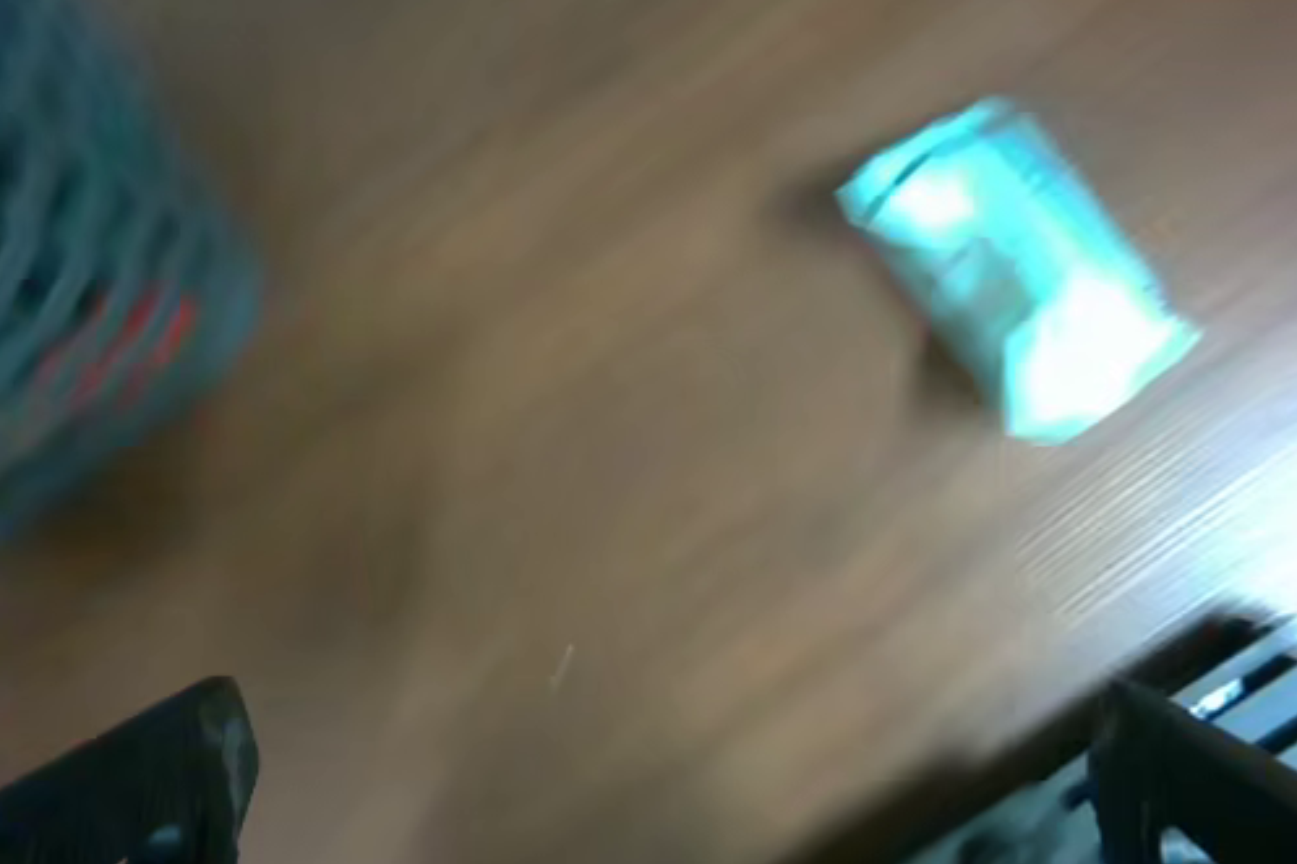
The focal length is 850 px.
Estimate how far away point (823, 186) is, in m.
0.341
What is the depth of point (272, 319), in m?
0.377
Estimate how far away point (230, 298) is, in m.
0.354
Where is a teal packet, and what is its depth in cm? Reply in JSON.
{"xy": [1021, 270], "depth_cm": 28.7}
